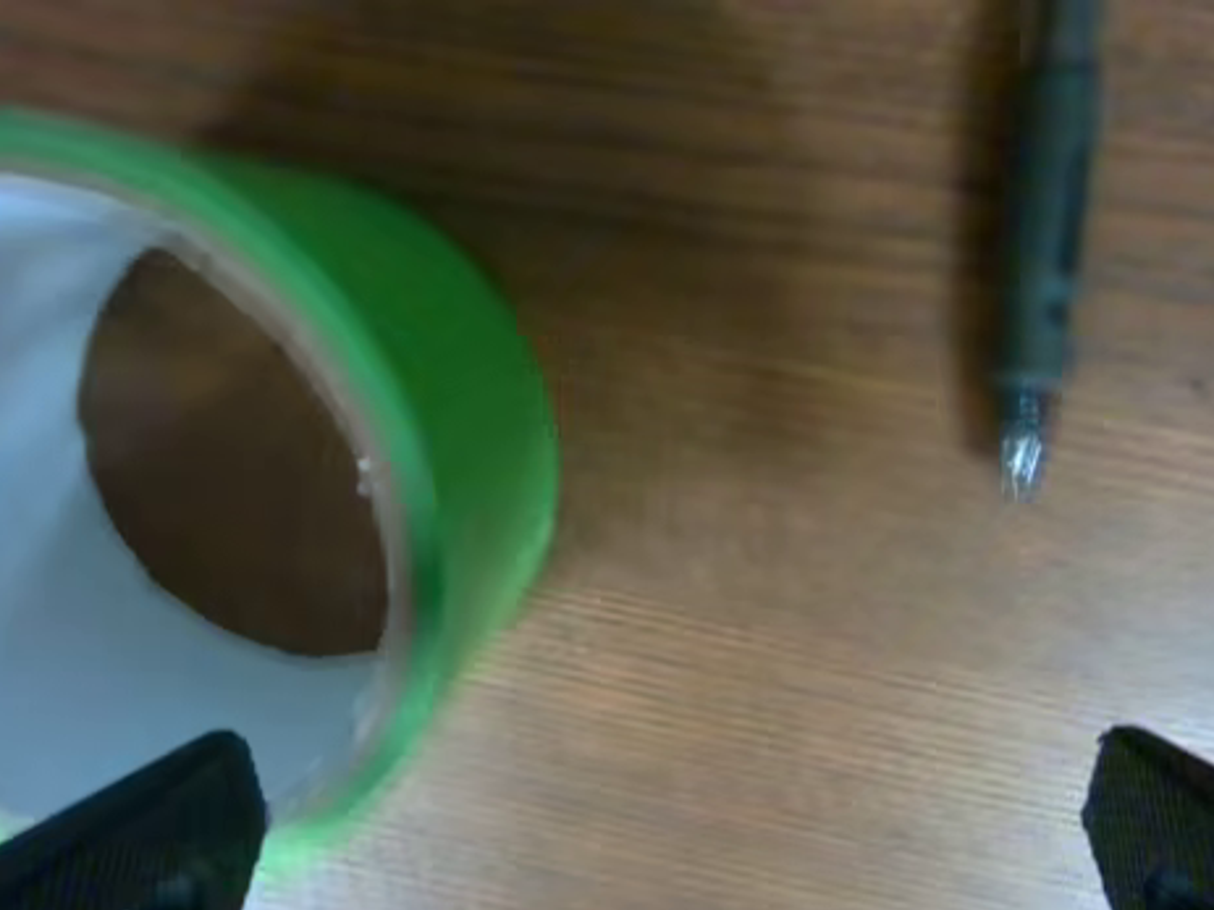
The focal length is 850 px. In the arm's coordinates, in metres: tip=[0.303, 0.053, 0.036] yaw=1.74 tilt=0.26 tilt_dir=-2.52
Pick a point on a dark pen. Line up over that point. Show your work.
Dark pen: at (1060, 61)
Where the gripper would land: (715, 608)
Offset right in the image ~ 0.047 m
Offset up in the image ~ 0.084 m
Image right, in the arm's axes = (cos(yaw), sin(yaw)) = (cos(1.74), sin(1.74)) = (-0.168, 0.986)
Image up, in the arm's axes = (-sin(yaw), cos(yaw)) = (-0.986, -0.168)
Move = offset right * image right + offset up * image up = 0.047 * (-0.168, 0.986) + 0.084 * (-0.986, -0.168) = (-0.091, 0.032) m
Target = tip + move = (0.303, 0.053) + (-0.091, 0.032) = (0.212, 0.085) m
Length of the move = sqrt((-0.091)**2 + 0.032**2) = 0.096 m
Lined up to begin with (within 0.02 m)? 0.096 >= 0.02, so no
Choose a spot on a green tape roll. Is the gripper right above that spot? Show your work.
Green tape roll: at (51, 192)
Where the gripper would land: (715, 608)
Offset right in the image ~ -0.066 m
Offset up in the image ~ 0.063 m
Image right, in the arm's axes = (cos(yaw), sin(yaw)) = (cos(1.74), sin(1.74)) = (-0.168, 0.986)
Image up, in the arm's axes = (-sin(yaw), cos(yaw)) = (-0.986, -0.168)
Move = offset right * image right + offset up * image up = -0.066 * (-0.168, 0.986) + 0.063 * (-0.986, -0.168) = (-0.051, -0.076) m
Target = tip + move = (0.303, 0.053) + (-0.051, -0.076) = (0.252, -0.023) m
Length of the move = sqrt((-0.051)**2 + (-0.076)**2) = 0.092 m
Lined up (within 0.02 m)? 0.092 >= 0.02, so no
